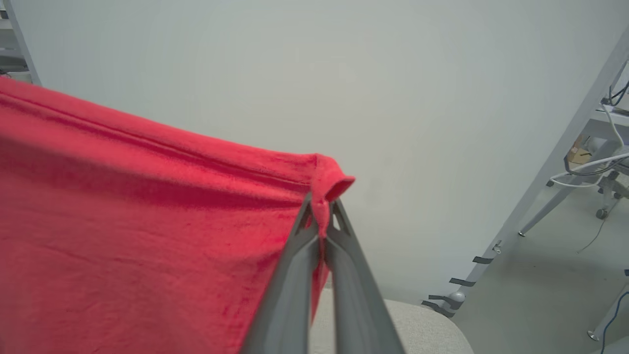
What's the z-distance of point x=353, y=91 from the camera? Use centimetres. approx. 46.2cm
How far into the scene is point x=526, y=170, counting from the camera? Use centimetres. approx. 47.6cm
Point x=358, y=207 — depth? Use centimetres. approx. 58.3cm
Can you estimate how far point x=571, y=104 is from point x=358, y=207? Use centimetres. approx. 43.9cm
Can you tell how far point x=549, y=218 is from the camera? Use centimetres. approx. 152.4cm
